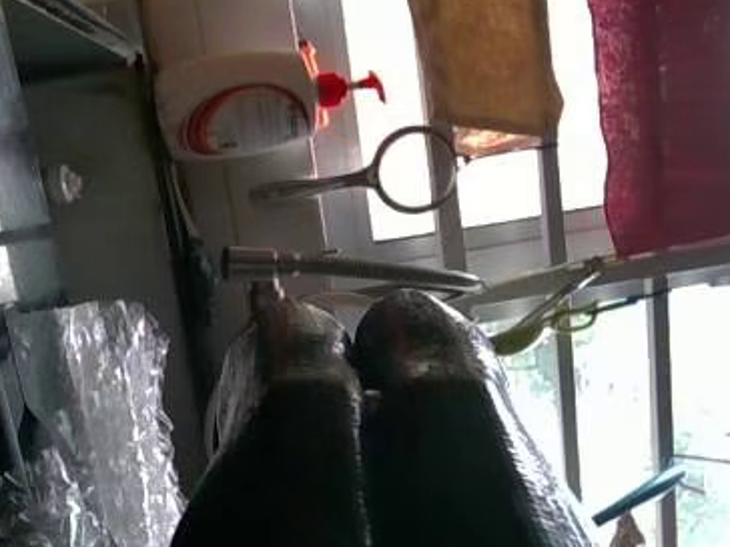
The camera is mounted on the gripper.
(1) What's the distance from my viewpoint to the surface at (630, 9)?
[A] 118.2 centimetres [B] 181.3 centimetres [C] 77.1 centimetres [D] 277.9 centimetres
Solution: [C] 77.1 centimetres
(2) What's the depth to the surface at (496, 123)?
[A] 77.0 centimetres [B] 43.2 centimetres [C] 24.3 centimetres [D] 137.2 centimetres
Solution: [A] 77.0 centimetres
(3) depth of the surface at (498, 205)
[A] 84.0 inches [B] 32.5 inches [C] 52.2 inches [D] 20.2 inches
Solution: [B] 32.5 inches
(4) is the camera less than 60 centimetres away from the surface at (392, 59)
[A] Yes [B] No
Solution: [B] No
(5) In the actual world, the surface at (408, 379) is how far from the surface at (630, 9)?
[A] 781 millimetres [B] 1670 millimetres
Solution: [A] 781 millimetres
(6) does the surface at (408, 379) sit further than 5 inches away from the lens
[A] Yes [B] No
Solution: [B] No
